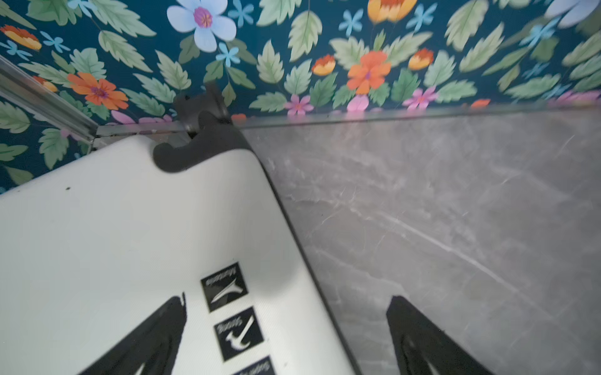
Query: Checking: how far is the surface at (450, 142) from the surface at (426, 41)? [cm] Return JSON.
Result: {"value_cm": 18.3}
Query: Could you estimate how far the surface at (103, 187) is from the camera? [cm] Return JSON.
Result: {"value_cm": 17.2}
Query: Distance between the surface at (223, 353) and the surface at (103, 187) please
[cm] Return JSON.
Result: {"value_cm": 15.3}
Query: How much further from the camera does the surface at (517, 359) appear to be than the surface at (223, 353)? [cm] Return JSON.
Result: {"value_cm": 16.3}
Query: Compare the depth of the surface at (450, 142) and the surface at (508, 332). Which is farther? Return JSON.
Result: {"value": "surface at (450, 142)"}
